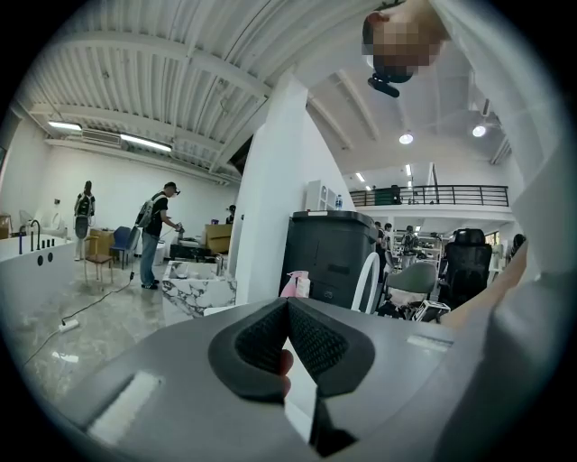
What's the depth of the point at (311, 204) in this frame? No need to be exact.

7 feet

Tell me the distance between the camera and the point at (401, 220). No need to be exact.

17 feet

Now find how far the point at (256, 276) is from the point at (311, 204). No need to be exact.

6 feet

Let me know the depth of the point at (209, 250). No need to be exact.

5 feet

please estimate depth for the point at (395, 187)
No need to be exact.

17 feet

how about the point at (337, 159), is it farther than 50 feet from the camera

No

